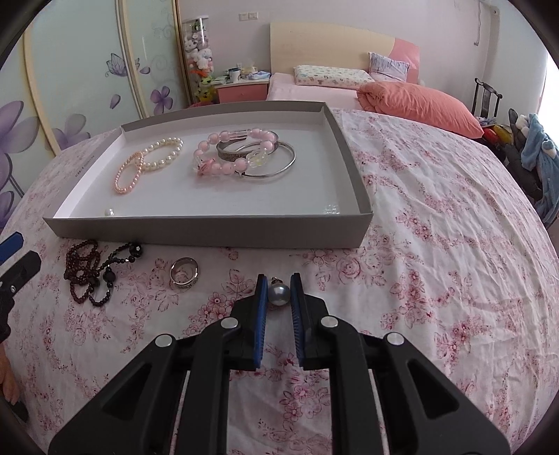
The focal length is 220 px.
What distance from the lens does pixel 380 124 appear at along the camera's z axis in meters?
0.283

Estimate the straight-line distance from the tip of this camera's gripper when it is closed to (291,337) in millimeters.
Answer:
33

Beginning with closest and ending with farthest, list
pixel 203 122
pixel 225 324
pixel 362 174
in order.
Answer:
pixel 225 324 < pixel 362 174 < pixel 203 122

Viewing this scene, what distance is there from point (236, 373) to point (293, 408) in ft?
0.118

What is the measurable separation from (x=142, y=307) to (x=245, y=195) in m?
0.119

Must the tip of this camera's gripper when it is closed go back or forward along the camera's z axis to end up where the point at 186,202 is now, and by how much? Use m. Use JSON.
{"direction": "forward", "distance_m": 0.046}

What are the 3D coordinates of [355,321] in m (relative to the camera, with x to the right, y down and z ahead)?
(0.044, 0.055, 0.111)

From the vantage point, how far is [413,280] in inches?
4.88

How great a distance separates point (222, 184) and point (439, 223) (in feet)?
0.661

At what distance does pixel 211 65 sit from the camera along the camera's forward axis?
1.517 m

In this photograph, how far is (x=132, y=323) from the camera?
0.107 metres

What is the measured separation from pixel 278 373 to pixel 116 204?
0.216 m

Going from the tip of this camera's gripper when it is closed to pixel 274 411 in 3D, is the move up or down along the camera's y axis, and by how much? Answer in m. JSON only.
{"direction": "down", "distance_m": 0.058}

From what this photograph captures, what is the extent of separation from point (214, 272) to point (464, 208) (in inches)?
9.84

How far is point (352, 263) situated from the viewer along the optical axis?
136 mm

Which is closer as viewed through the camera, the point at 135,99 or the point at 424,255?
the point at 424,255

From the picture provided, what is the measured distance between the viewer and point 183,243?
140 mm

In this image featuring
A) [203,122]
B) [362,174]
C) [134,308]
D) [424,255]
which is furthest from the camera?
[203,122]

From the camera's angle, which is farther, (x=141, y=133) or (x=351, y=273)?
(x=141, y=133)

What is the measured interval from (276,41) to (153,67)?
1080mm

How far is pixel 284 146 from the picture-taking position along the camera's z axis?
0.225 metres

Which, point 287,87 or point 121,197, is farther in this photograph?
point 287,87

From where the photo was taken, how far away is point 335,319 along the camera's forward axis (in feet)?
0.246

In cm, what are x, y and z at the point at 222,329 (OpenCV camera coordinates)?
(-2.1, 3.7, 7.0)

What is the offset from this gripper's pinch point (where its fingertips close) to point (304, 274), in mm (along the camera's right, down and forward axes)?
(14, -7, 3)

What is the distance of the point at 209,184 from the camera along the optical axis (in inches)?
7.39

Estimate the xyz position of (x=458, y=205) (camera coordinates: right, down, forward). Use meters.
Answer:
(0.190, -0.023, 0.170)
